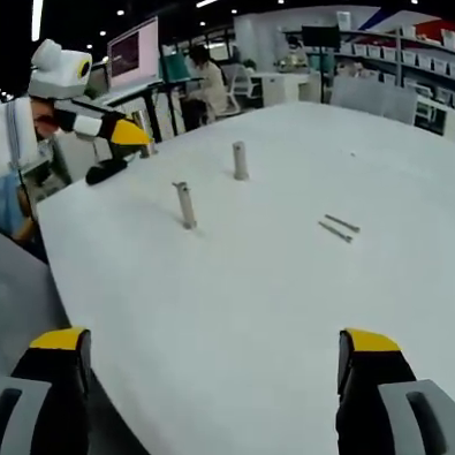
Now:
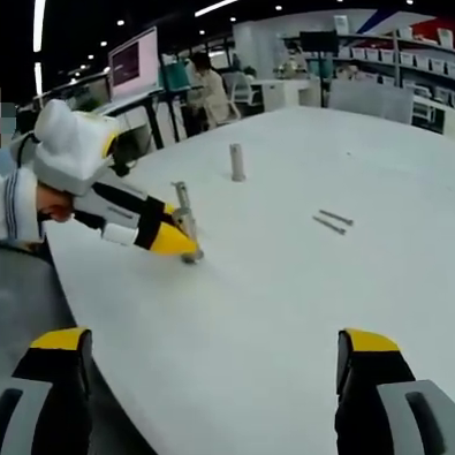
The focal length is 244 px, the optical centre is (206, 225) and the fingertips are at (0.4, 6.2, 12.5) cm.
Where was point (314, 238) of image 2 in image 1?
[318, 242]
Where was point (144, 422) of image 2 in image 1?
[142, 422]
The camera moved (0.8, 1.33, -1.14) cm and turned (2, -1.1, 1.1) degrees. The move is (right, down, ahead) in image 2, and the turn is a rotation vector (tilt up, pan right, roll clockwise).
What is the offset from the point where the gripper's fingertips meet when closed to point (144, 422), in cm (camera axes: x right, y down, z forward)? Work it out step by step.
Same point in image 1: (142, 422)
Lens distortion: too large to triangulate
Depth ≈ 13.6 cm
Right of the camera ≈ -4.7 cm
Down from the camera ≈ 14.9 cm
From the fingertips = (right, down, depth) - fingertips = (-4.7, 14.9, 13.6) - (0.4, 6.2, 12.5) = (-5.1, 8.7, 1.1) cm
Between the fingers? no
